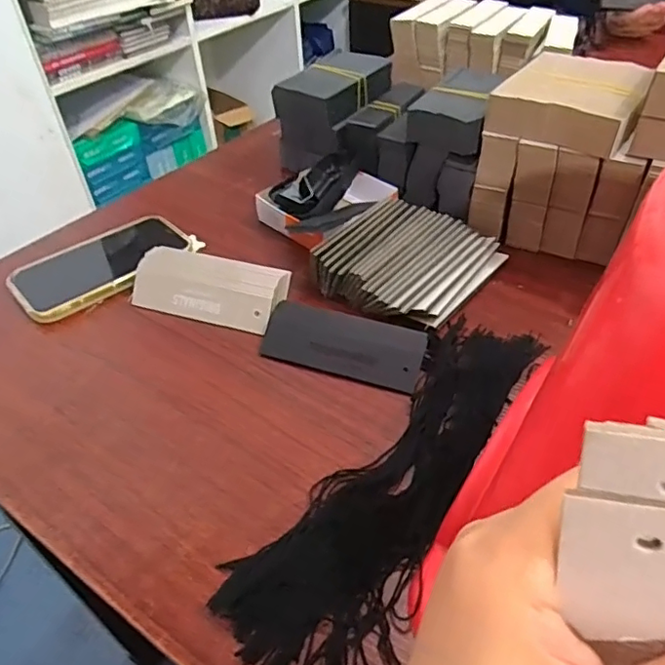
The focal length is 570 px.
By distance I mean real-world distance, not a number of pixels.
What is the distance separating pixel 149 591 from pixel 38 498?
4.27 inches

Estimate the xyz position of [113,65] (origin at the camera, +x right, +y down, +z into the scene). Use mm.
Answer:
(-562, -685, 1499)

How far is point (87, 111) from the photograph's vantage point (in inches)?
60.13

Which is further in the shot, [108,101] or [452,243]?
[108,101]

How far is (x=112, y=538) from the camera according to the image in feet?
1.115

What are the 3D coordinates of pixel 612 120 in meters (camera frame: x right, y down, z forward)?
(0.220, -0.166, 0.446)

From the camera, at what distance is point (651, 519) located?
0.338 ft

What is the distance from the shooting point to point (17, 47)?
118.4cm

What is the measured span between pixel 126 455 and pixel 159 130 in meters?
1.427

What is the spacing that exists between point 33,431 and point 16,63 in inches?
43.07

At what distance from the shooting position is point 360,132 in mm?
611

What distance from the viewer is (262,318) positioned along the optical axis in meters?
0.465

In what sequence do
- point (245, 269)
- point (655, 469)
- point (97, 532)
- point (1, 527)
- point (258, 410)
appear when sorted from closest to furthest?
point (655, 469), point (97, 532), point (258, 410), point (245, 269), point (1, 527)

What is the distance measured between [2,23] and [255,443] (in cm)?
115.7

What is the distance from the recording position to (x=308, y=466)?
37.4 cm

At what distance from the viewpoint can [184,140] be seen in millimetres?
1711

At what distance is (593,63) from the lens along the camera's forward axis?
52.4 centimetres

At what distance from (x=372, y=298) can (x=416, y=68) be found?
461mm

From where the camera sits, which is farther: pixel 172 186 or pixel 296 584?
pixel 172 186

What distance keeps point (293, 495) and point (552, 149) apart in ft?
1.165

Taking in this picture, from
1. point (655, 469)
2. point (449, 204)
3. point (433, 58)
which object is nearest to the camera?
point (655, 469)

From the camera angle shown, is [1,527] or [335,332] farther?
[1,527]

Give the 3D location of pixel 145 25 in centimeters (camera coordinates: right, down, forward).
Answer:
(-46.0, -75.6, 143.9)
